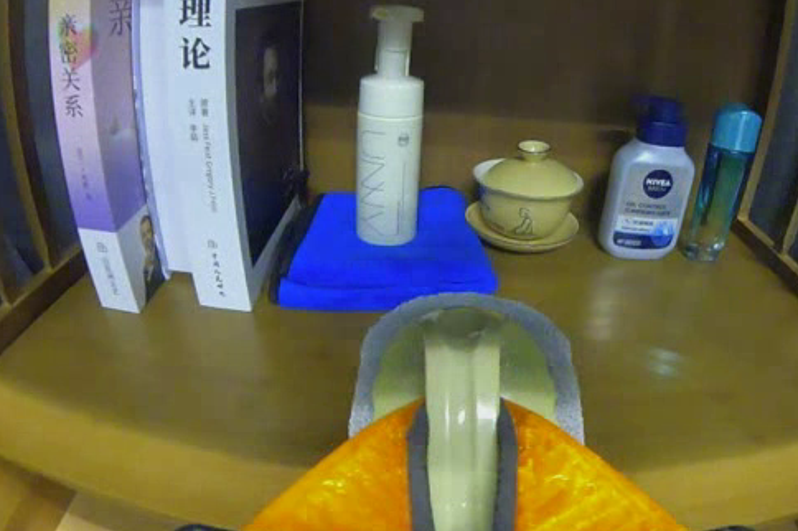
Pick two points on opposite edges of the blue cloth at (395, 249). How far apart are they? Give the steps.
True size ≈ 12.0 cm
Edges: (294, 256), (480, 244)
Size in pixels = √((480 - 294)² + (256 - 244)²) = 186 px
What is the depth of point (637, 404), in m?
0.251
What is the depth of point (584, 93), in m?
0.437
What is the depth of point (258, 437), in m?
0.208
